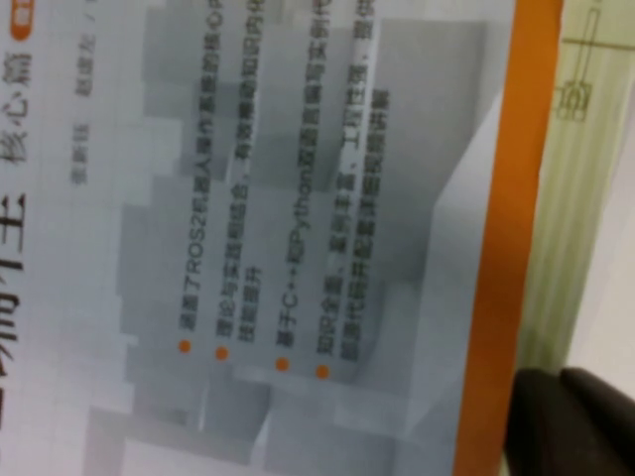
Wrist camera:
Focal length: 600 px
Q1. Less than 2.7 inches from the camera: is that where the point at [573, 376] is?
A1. nope

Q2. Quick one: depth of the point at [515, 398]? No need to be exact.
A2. about 5 inches

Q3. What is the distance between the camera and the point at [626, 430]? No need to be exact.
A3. about 4 inches

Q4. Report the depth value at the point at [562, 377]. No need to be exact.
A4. about 4 inches

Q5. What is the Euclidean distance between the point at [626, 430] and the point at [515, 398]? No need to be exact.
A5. about 1 inch

